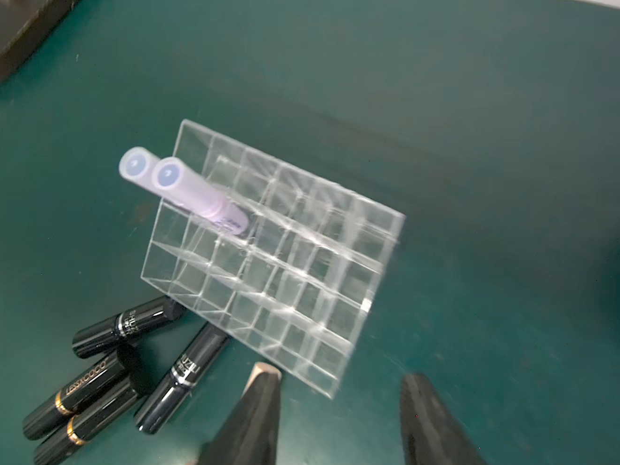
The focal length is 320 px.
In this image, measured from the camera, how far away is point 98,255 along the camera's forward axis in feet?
0.917

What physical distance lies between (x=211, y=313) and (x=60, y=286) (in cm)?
14.0

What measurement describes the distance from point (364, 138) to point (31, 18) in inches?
14.79

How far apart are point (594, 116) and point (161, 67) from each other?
0.374m

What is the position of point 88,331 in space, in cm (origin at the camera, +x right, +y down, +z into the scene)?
(-16.0, 6.6, 24.7)

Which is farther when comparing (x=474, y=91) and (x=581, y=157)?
(x=474, y=91)

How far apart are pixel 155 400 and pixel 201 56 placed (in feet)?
0.901

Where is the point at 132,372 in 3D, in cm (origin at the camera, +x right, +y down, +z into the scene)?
(-12.4, 9.1, 23.9)

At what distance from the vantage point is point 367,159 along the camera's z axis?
244mm

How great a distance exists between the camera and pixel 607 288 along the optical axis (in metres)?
0.189

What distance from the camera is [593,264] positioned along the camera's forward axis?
7.61 inches

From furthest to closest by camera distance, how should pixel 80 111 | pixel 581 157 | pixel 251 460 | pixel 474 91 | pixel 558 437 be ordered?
pixel 80 111 → pixel 474 91 → pixel 581 157 → pixel 558 437 → pixel 251 460

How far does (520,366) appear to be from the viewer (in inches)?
7.54

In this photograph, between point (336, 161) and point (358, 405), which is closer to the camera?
point (358, 405)

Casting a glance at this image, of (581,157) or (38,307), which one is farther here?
(38,307)

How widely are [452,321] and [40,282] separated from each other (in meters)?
0.329

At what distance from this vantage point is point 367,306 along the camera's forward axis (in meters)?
0.220

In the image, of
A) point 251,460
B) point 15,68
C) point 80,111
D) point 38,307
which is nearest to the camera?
point 251,460

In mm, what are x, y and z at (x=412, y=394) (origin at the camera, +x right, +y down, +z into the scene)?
(27, 39, 83)

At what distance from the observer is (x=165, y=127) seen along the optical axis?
295mm

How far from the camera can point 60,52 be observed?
13.77 inches

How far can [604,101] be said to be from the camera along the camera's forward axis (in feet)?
0.695

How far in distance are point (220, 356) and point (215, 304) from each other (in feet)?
0.111
